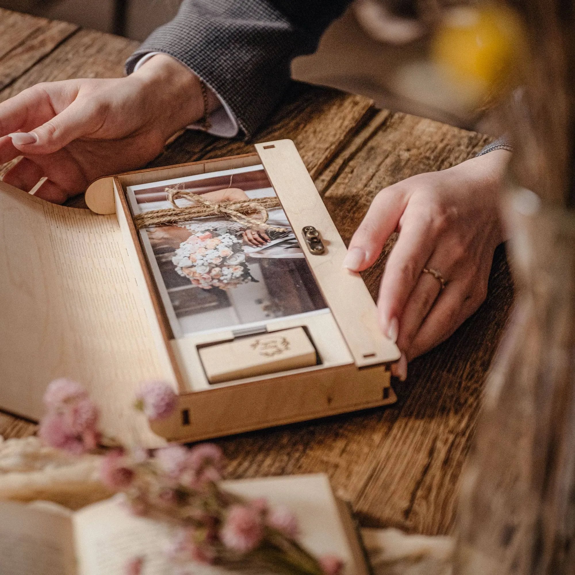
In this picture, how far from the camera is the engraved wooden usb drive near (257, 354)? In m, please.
0.552m
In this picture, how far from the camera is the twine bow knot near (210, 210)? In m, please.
0.659m
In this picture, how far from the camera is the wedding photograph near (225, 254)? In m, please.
0.623m
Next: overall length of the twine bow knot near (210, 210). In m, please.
0.096m
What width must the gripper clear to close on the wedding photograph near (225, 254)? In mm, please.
101mm
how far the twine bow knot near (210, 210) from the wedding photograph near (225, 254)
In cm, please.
4.9cm
